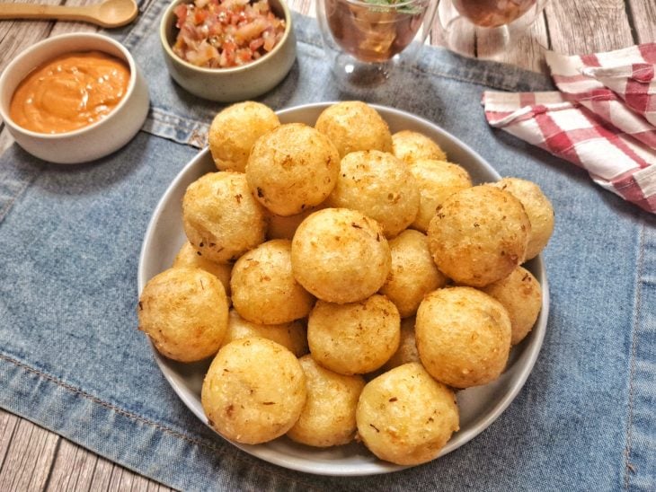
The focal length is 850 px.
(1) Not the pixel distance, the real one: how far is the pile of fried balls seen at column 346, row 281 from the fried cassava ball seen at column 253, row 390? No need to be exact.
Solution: 7 cm.
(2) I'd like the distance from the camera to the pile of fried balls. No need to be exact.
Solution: 42 cm.
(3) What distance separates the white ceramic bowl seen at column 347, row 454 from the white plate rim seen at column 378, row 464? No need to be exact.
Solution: 2 cm.
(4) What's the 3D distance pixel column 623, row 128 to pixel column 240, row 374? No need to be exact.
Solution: 32 cm.
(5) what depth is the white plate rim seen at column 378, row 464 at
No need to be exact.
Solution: 43 cm.
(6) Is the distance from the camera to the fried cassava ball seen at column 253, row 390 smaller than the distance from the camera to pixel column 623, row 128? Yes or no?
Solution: Yes.
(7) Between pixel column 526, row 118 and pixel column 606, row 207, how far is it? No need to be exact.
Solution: 8 cm.
